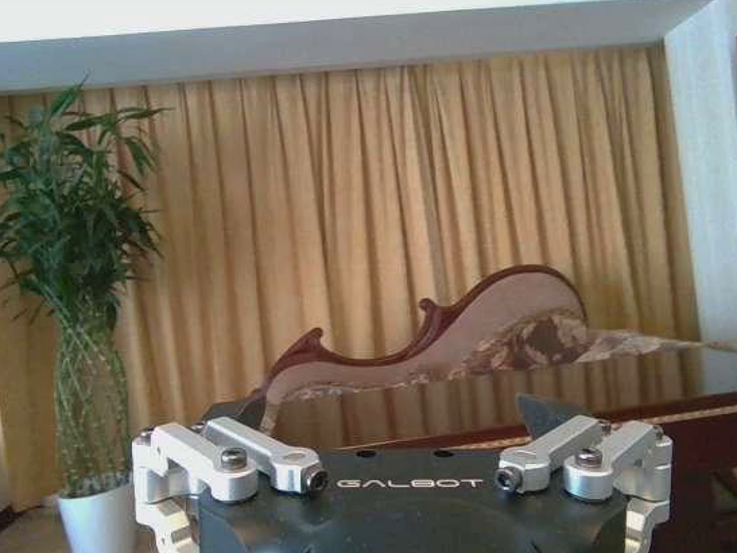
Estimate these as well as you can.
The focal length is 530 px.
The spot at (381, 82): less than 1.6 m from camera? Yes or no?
No.
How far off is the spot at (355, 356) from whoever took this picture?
Roughly 3.15 m.
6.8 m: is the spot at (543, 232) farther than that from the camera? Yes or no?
No.
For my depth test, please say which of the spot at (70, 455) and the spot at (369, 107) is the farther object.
The spot at (369, 107).
